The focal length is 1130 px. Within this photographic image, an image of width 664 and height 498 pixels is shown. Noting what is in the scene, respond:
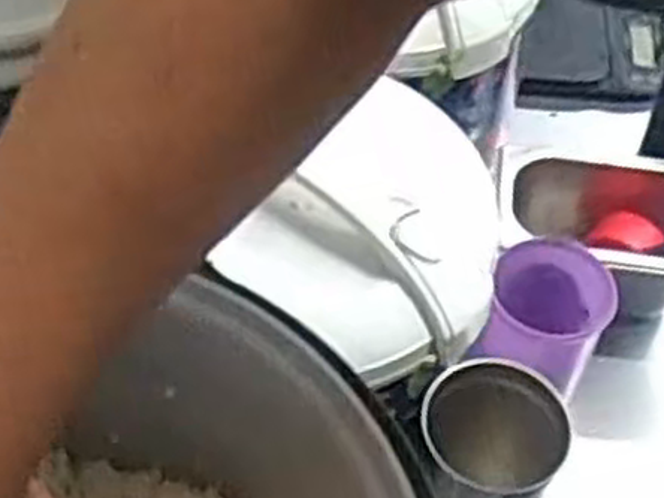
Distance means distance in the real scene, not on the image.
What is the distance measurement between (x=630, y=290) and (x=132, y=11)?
0.58 meters

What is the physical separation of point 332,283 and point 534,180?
0.990ft

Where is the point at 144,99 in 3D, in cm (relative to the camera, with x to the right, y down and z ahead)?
(-5.8, -4.6, 34.8)

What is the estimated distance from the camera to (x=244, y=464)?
596 millimetres

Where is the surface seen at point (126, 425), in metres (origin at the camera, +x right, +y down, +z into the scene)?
(-0.110, 0.095, 0.607)

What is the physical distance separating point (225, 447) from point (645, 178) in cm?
43.2

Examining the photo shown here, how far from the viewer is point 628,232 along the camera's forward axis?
0.88 meters

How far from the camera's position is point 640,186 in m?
0.87

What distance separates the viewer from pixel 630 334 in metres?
0.87

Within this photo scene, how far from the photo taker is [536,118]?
102.5 cm

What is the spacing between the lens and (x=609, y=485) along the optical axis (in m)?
0.84

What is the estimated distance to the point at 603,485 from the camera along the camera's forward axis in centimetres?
83.5

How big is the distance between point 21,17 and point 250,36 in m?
0.19

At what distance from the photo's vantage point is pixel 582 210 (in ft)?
2.87

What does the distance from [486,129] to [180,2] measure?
22.44 inches

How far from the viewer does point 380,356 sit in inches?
24.37

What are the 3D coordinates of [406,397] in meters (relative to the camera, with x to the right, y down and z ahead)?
(0.044, 0.087, 0.663)
